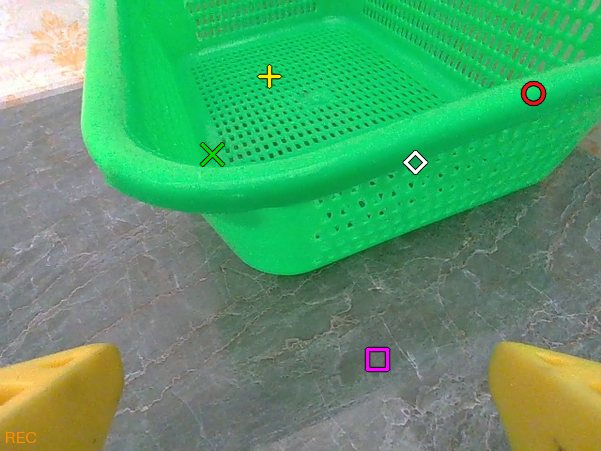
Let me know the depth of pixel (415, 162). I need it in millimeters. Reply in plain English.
The depth of pixel (415, 162) is 106 mm.

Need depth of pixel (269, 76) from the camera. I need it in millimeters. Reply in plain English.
From the viewpoint of this photo, pixel (269, 76) is 331 mm away.

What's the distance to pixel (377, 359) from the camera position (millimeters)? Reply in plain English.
The distance between the lens and pixel (377, 359) is 158 mm.

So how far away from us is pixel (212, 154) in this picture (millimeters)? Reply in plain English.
The z-distance from the camera to pixel (212, 154) is 262 mm.

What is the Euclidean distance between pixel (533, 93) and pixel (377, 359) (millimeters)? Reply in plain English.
As the crow flies, pixel (533, 93) to pixel (377, 359) is 115 mm.

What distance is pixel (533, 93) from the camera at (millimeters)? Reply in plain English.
The z-distance from the camera to pixel (533, 93) is 108 mm.

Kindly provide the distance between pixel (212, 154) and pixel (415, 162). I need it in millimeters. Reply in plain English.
Going straight from pixel (212, 154) to pixel (415, 162) covers 186 mm.

